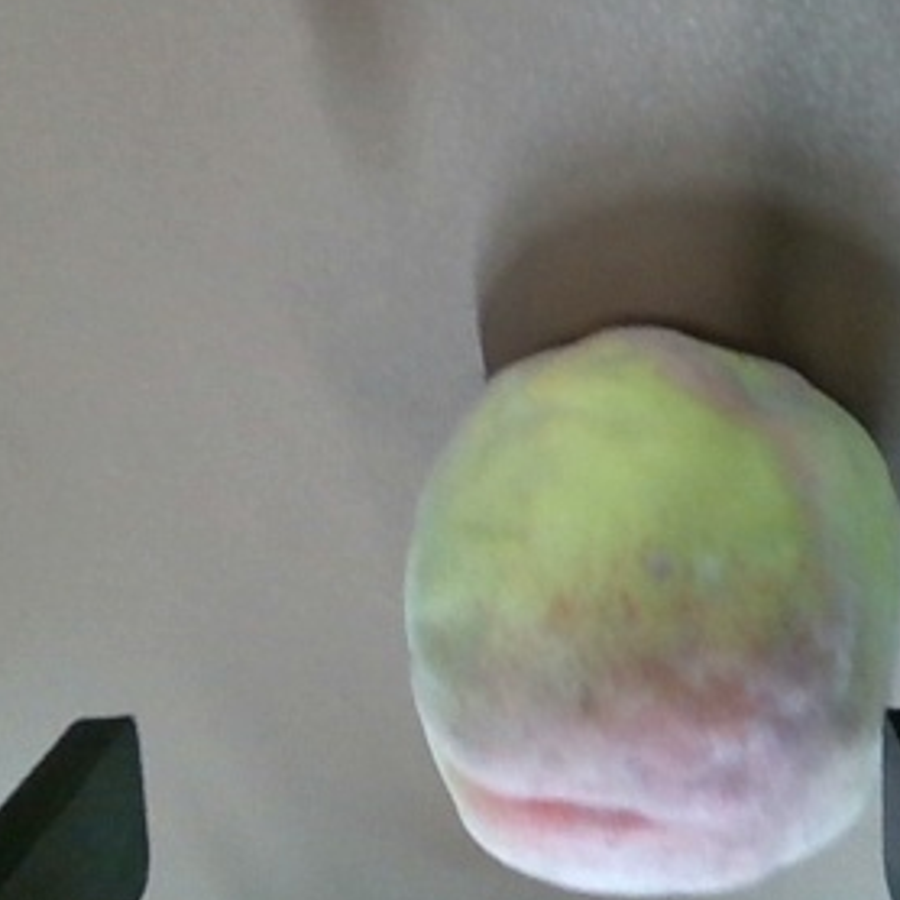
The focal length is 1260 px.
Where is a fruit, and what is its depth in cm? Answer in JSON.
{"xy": [658, 555], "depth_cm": 15.0}
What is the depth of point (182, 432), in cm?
23.9
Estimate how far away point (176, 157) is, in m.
0.188
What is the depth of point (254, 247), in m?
0.199
